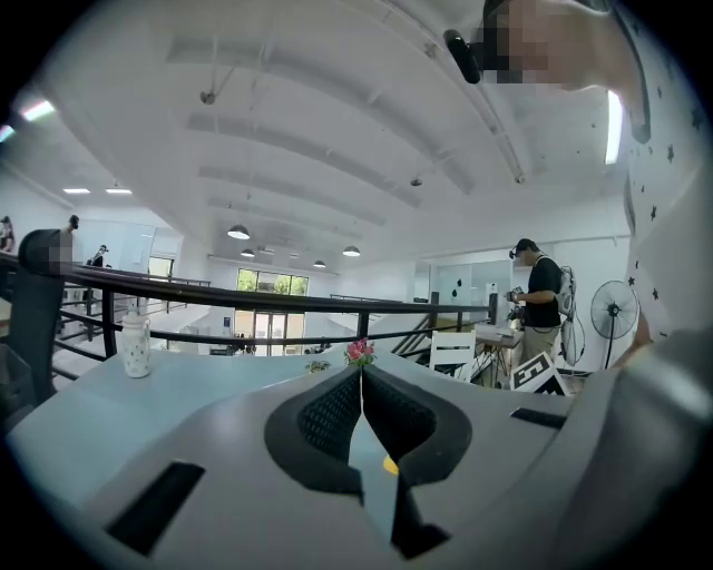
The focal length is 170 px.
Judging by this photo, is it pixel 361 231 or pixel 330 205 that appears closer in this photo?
pixel 330 205

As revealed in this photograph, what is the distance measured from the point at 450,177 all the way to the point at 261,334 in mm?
7859

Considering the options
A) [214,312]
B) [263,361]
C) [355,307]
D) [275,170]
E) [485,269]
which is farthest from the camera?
[214,312]

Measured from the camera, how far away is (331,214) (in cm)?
493.5

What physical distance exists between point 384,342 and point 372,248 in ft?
11.706

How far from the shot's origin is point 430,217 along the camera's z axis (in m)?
4.226

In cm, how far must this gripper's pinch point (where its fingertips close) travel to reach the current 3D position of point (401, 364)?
71.2

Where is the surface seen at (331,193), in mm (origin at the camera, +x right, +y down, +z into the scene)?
(-704, -2430, 4116)

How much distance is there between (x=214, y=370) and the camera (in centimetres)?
42.4

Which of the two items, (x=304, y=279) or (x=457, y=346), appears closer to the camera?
(x=457, y=346)

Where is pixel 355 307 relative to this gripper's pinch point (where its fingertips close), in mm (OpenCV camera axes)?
(-21, 86, 889)

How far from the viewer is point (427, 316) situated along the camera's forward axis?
145.77 inches

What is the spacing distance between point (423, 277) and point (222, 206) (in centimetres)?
669.1

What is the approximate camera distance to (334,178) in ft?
11.535

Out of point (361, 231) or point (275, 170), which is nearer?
point (275, 170)

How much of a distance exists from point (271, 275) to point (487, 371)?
6.905 metres

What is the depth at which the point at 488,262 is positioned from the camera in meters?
4.267

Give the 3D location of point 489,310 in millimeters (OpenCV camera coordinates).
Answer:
(2336, 453, 2538)

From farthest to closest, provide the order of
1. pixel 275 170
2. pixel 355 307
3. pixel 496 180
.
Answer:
pixel 275 170 > pixel 496 180 > pixel 355 307

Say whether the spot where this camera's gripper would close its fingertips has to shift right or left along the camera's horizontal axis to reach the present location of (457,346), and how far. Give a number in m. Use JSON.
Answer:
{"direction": "right", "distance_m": 0.702}

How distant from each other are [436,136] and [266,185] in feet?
12.291

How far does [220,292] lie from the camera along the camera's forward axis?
618mm

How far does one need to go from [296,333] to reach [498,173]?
781.5 centimetres

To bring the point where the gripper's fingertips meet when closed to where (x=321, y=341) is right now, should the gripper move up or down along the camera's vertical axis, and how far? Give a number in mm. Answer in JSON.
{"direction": "down", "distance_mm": 265}

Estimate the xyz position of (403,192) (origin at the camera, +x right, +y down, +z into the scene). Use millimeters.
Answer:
(1153, -2341, 3861)

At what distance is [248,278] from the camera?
18.927ft

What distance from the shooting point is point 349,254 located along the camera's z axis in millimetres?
4842
